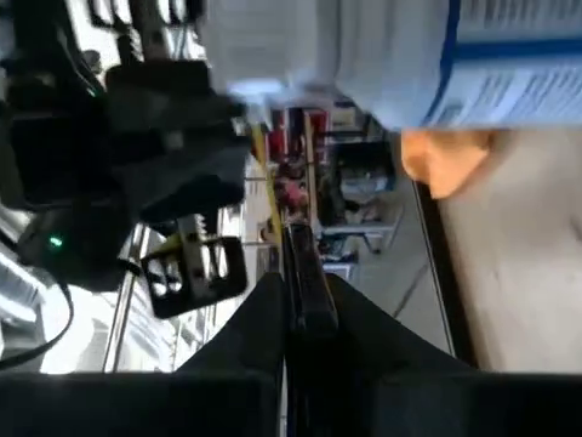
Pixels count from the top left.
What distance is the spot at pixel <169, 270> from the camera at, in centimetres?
The z-distance from the camera to the spot at pixel <169, 270> is 20.5 cm.
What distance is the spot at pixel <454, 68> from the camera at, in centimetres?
The z-distance from the camera to the spot at pixel <454, 68> is 11.5 cm.
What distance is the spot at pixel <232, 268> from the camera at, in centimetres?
The z-distance from the camera to the spot at pixel <232, 268> is 21.9 cm.
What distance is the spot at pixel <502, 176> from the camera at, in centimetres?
The z-distance from the camera to the spot at pixel <502, 176> is 36.6 cm.
